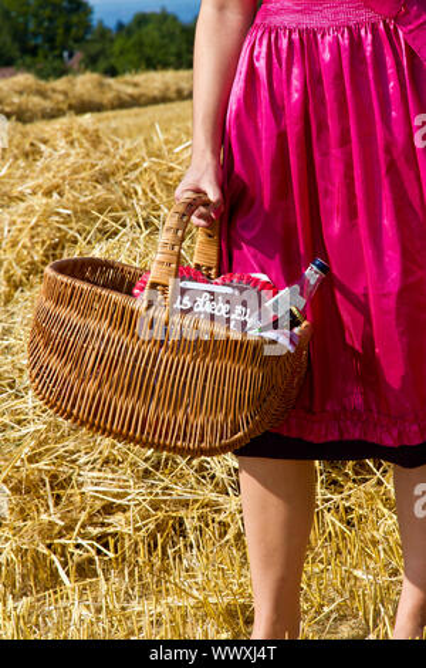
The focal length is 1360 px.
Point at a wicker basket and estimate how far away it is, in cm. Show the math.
Position in the image: (154, 368)
Edges: (37, 306), (287, 411)
Apparent span = √((287 − 37)² + (411 − 306)²) = 271 px
Physical span ≈ 40.1 cm
Distance = focal length × physical span / apparent span = 1360 × 40.1 / 271 = 201.2 cm
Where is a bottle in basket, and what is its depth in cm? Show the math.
Position in the image: (293, 300)
Edges: (259, 333), (325, 263)
Apparent span = √((325 − 259)² + (333 − 263)²) = 96 px
Physical span ≈ 14.4 cm
Distance = focal length × physical span / apparent span = 1360 × 14.4 / 96 = 204.0 cm
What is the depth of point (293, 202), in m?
2.122
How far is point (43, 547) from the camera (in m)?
2.721
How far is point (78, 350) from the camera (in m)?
2.059
